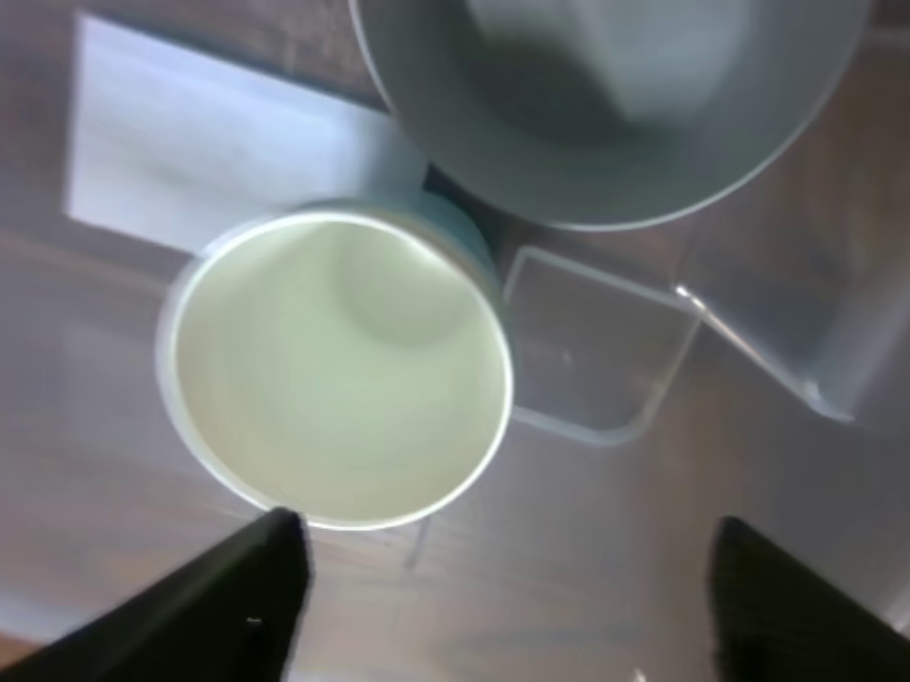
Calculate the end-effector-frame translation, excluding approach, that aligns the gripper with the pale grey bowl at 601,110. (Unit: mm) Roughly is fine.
right by 34 and up by 55
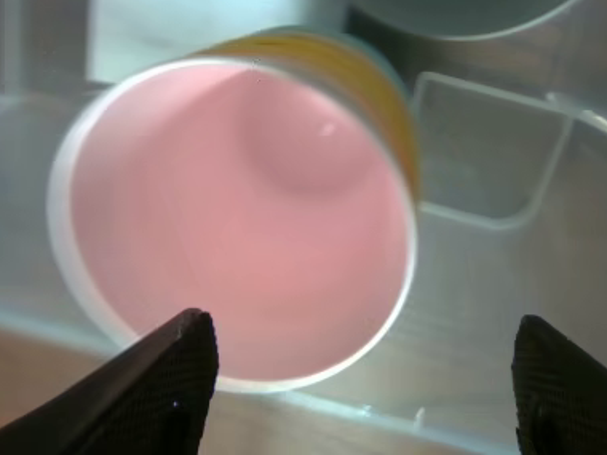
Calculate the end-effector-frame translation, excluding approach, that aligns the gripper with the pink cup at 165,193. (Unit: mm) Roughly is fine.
left by 53 and up by 5
